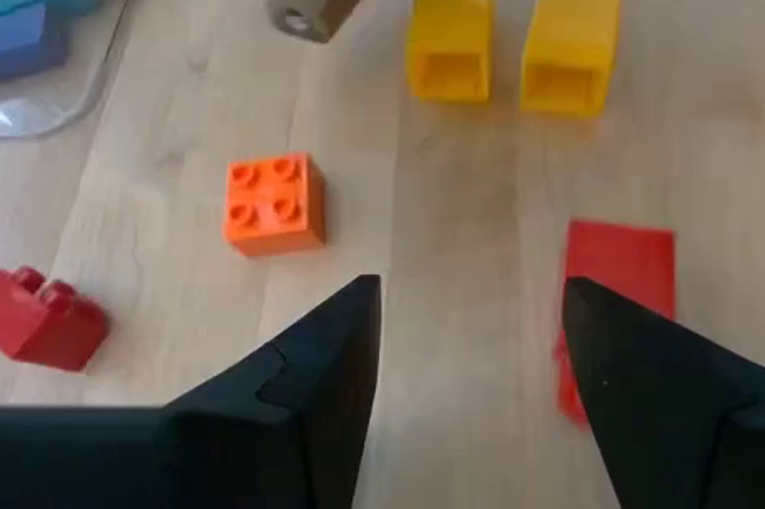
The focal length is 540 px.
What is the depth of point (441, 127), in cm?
22.2
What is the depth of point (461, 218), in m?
0.20
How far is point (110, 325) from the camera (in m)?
0.21
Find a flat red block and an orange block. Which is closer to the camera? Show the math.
Flat red block: at (629, 260), depth ≈ 15.8 cm
Orange block: at (275, 202), depth ≈ 19.3 cm
Compare the depths: 15.8 < 19.3
Closer: flat red block
